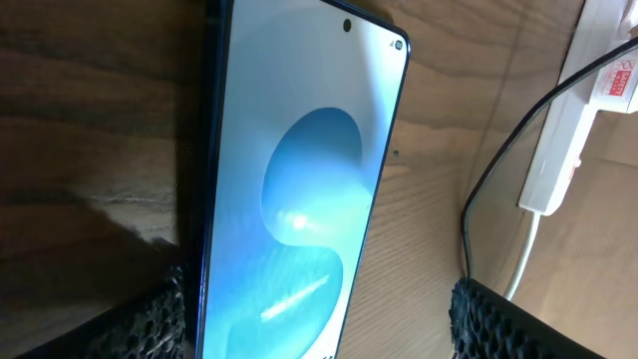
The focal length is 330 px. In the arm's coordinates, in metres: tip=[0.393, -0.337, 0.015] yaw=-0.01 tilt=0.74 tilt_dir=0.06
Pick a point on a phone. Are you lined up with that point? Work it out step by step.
Phone: at (302, 104)
Going straight down, the gripper lands at: (288, 270)
Error right in the picture ≈ 0.007 m
Error up in the picture ≈ 0.052 m
Picture right, in the arm's axes = (cos(yaw), sin(yaw)) = (cos(-0.01), sin(-0.01)) = (1.000, -0.010)
Picture up, in the arm's axes = (-sin(yaw), cos(yaw)) = (0.010, 1.000)
Move = error right × picture right + error up × picture up = 0.007 × (1.000, -0.010) + 0.052 × (0.010, 1.000) = (0.008, 0.052) m
Target = tip + move = (0.393, -0.337) + (0.008, 0.052) = (0.401, -0.285) m
Length of the move = √(0.008² + 0.052²) = 0.053 m
Lined up (within 0.02 m)? 0.053 ≥ 0.02, so no
